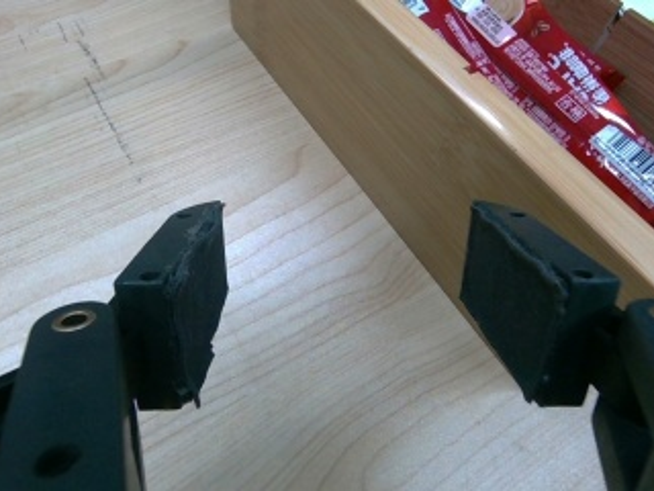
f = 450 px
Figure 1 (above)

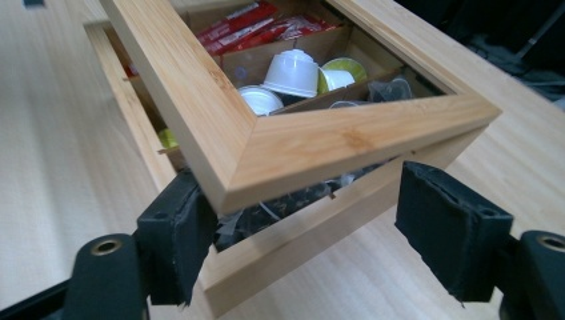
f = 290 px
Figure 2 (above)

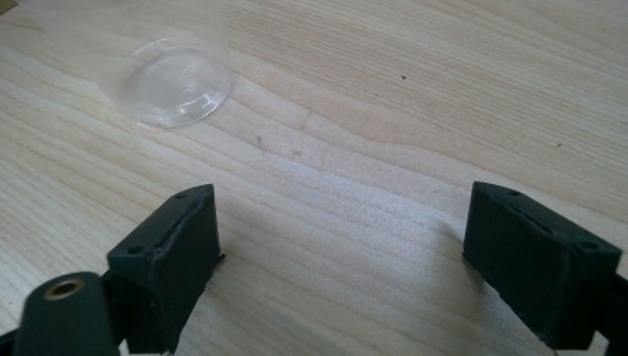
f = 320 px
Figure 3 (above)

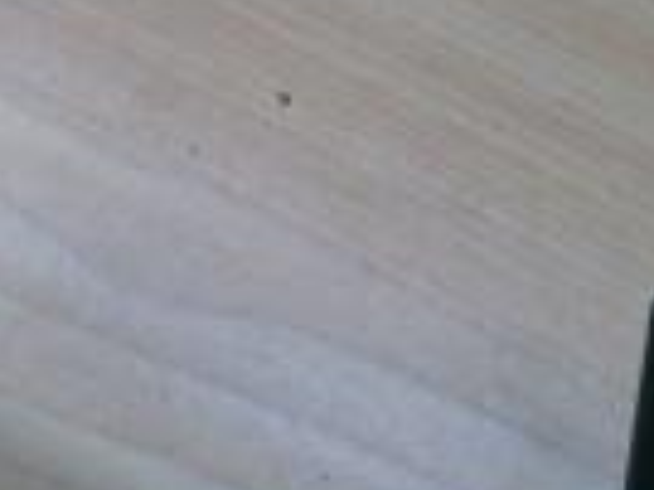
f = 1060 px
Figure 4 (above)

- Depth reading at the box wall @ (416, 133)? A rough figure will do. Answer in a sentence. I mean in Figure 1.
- The box wall @ (416, 133) sits about 6 inches away.
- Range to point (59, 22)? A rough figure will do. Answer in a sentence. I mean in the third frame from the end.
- The depth is 13 inches.
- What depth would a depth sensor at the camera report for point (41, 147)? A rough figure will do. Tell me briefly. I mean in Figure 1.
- 8 inches or so.
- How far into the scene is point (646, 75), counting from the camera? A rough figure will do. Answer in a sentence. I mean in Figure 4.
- It's roughly 6 inches from the lens.
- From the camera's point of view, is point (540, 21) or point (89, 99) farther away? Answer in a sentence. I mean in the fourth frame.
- Point (540, 21) is the more distant one.
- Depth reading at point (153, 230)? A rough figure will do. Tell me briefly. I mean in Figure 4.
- Depth: 5 inches.
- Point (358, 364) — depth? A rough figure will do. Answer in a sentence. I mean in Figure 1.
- It's roughly 6 inches from the lens.
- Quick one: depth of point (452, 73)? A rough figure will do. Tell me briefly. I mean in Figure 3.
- Estimated at 5 inches.
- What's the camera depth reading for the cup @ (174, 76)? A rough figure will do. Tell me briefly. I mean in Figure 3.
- Maybe 5 inches.
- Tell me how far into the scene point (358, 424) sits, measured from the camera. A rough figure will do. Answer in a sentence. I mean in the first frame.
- It's about 6 inches away.
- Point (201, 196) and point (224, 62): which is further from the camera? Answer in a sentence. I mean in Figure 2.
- It's point (224, 62).
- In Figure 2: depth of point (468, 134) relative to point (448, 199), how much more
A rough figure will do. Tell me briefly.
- By about 5 inches.
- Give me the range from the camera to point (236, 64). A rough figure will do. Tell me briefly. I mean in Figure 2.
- About 9 inches.
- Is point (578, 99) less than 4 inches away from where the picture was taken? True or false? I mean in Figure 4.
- False
